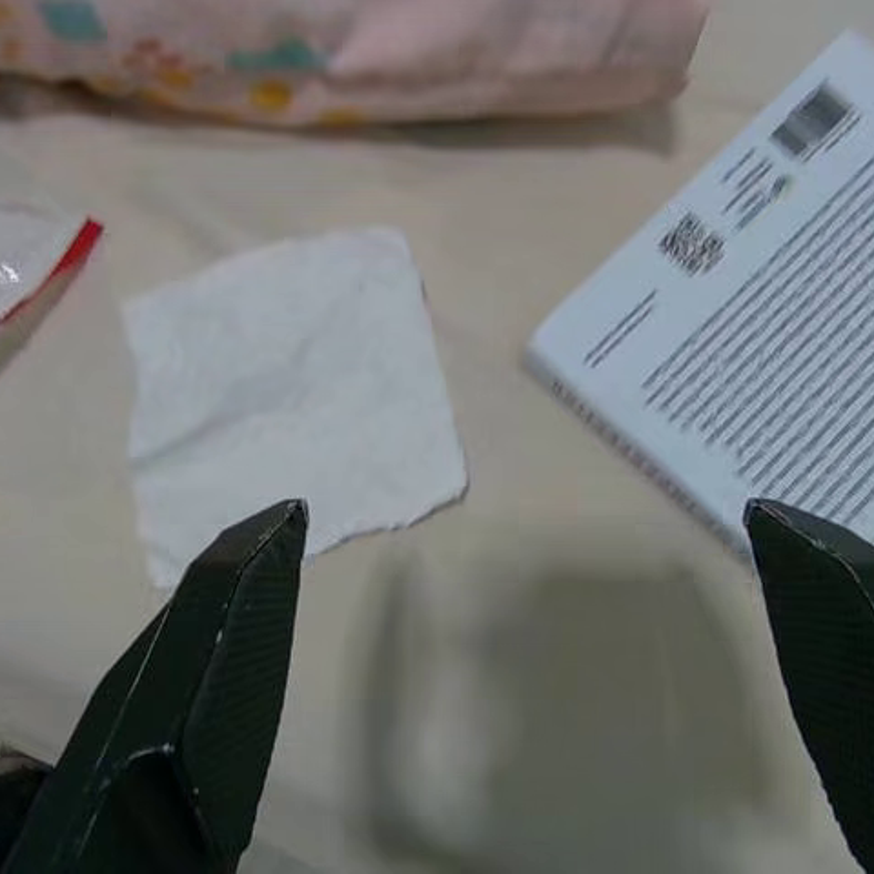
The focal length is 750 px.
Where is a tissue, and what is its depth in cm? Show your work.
Location: (288, 392)
Opposite edges: (129, 440), (439, 362)
Span in the image = √((439 − 129)² + (440 − 362)²) = 320 px
Actual span ≈ 9.8 cm
Distance from the camera = focal length × actual span ÷ span in the image = 750 × 9.8 ÷ 320 = 23.0 cm
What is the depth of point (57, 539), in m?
0.219
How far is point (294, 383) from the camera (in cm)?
22.9
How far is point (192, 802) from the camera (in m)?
0.068
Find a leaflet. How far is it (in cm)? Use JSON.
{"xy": [843, 310], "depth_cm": 21.2}
